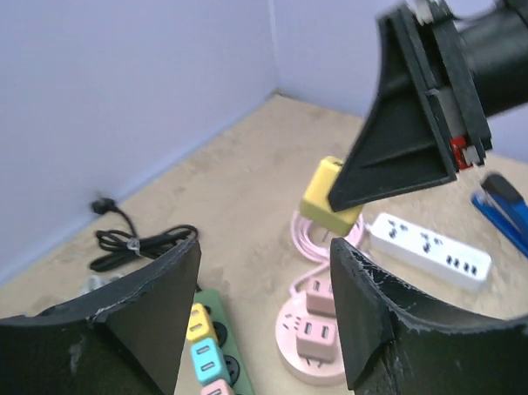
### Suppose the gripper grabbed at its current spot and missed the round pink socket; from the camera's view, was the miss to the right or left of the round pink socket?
left

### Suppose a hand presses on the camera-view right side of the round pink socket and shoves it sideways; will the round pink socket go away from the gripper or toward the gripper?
toward the gripper

